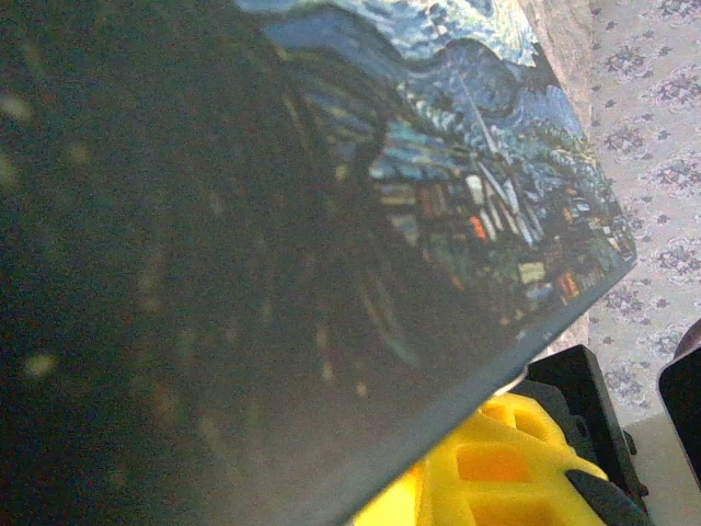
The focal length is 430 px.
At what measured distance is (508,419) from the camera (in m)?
0.121

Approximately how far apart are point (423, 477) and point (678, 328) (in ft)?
2.181

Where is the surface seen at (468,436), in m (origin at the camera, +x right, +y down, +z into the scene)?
(0.019, 0.029, 0.072)

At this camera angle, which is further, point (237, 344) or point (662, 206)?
point (662, 206)

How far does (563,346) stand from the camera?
0.478 meters

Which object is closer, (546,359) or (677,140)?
(546,359)

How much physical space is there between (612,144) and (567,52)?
0.203 metres

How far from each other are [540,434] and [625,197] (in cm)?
61.2

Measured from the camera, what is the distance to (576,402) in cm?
14.5

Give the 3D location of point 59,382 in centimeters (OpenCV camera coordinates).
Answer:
(-1.6, 0.7, 2.3)

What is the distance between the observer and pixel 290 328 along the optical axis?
0.104 ft

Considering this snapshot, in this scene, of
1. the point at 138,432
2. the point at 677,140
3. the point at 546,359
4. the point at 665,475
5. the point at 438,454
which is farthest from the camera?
the point at 677,140

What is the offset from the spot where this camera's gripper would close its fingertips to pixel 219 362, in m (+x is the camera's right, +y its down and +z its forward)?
(-0.010, -0.029, -0.065)

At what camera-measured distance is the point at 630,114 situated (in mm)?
611

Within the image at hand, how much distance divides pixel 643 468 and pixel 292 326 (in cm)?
15.2

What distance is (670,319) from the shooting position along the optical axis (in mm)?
575

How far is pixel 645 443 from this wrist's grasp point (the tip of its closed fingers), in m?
0.106

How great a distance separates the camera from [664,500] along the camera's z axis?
0.410 ft

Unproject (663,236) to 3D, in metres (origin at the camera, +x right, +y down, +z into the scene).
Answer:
(0.422, -0.038, 0.584)

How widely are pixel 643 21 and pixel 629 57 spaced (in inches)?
1.93

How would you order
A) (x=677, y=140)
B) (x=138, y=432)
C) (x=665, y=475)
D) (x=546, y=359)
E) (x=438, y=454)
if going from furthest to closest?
1. (x=677, y=140)
2. (x=546, y=359)
3. (x=665, y=475)
4. (x=438, y=454)
5. (x=138, y=432)

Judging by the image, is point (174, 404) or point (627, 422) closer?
point (174, 404)

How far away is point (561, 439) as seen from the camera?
0.122 meters

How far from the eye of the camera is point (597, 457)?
0.132m

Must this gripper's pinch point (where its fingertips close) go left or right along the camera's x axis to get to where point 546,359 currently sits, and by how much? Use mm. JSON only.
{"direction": "right", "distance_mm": 70}

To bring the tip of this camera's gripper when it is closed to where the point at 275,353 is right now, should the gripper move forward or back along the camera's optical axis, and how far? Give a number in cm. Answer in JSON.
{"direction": "back", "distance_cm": 6.2}
